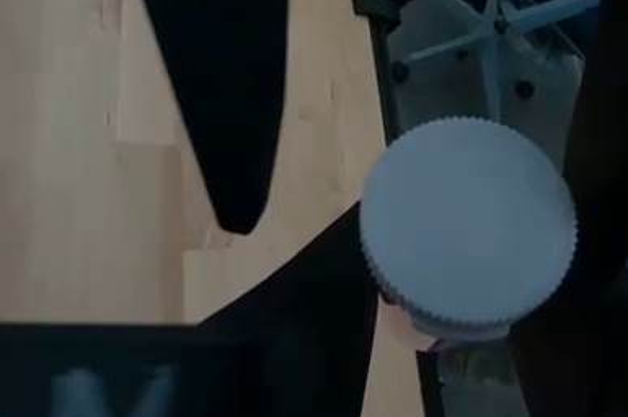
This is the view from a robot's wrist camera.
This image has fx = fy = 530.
**Question:** Would the white ribbed cap go between two walls 5 centimeters apart?
**Answer:** Yes.

**Question:** What distance separates the white ribbed cap from the camera (centimeters)? Just the number.
**Answer:** 7

